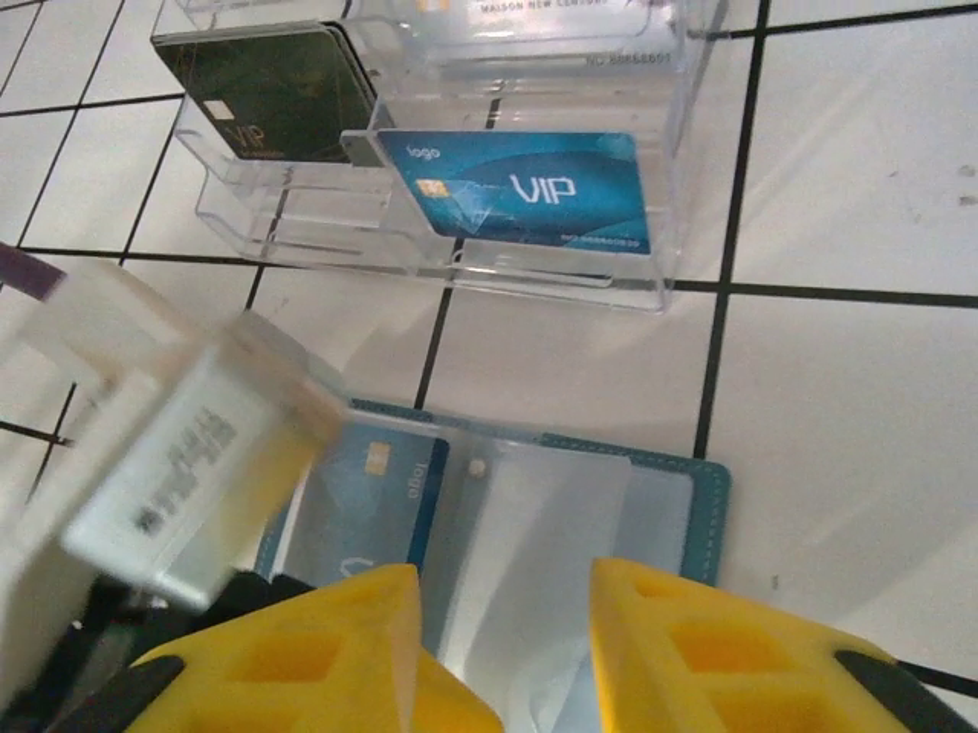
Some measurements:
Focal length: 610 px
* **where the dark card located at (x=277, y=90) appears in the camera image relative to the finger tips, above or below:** above
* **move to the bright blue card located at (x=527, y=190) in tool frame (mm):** 10 to the right; 39 up; 131 forward
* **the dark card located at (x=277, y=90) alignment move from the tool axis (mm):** 79 to the left; 67 up
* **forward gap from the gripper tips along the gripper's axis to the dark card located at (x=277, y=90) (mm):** 170
